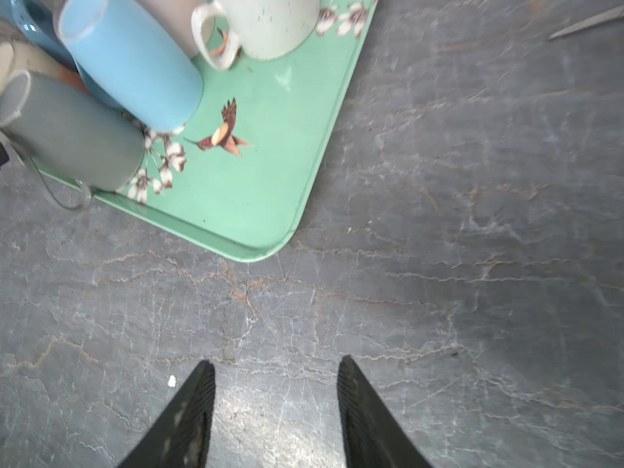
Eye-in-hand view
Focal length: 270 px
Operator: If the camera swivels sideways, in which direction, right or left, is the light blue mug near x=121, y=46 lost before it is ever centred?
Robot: right
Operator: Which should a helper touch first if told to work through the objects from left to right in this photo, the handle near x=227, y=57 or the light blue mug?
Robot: the light blue mug
